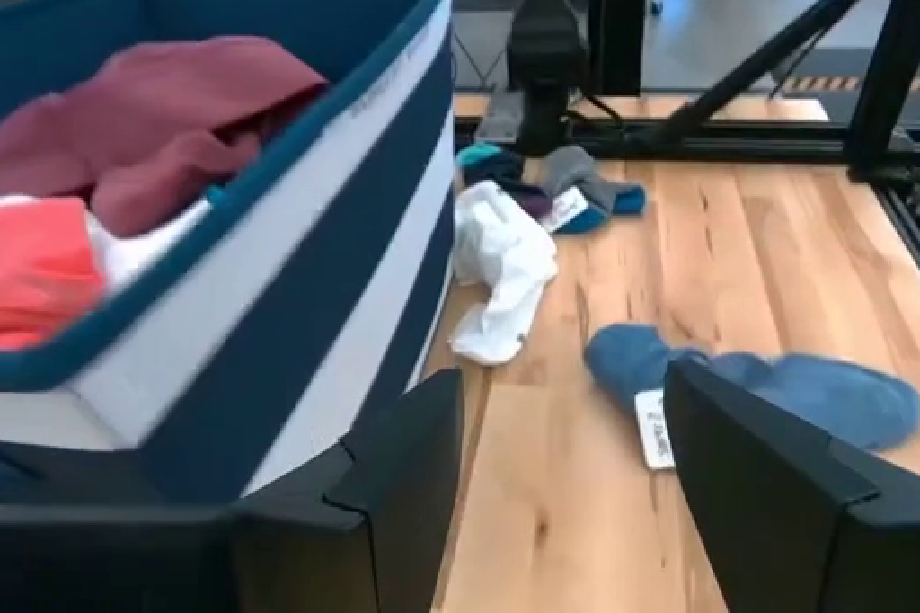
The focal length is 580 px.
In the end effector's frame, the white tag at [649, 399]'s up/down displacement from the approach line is 14.0 centimeters down.
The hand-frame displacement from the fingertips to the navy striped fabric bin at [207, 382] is 10.5 centimeters to the left, 3.0 centimeters down and 6.0 centimeters forward.
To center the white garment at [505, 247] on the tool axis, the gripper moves 2.1 centimeters to the left and 7.5 centimeters down.
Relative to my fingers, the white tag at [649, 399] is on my right.
